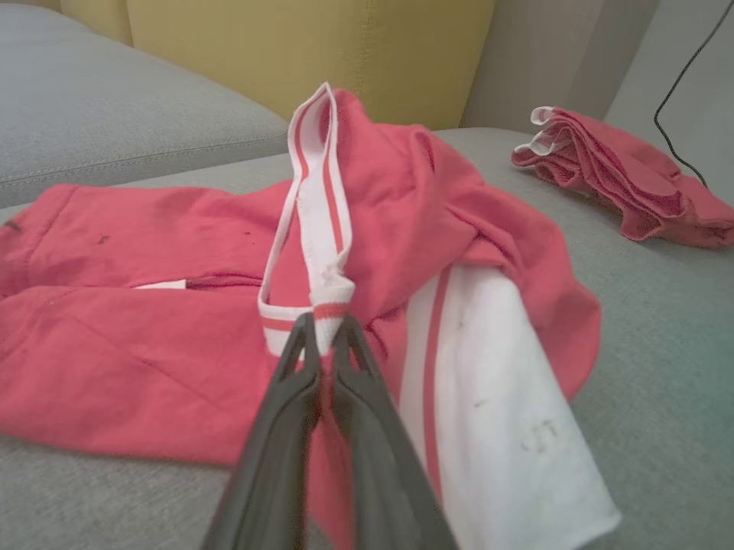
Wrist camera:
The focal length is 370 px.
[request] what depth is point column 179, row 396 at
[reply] 11.5 centimeters
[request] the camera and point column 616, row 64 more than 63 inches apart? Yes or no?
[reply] no
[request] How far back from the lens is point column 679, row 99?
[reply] 71.6 centimeters
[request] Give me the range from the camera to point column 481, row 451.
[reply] 10.7 centimeters
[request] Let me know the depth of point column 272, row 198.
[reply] 20.6 centimeters
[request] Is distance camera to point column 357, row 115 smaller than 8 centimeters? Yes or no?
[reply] no
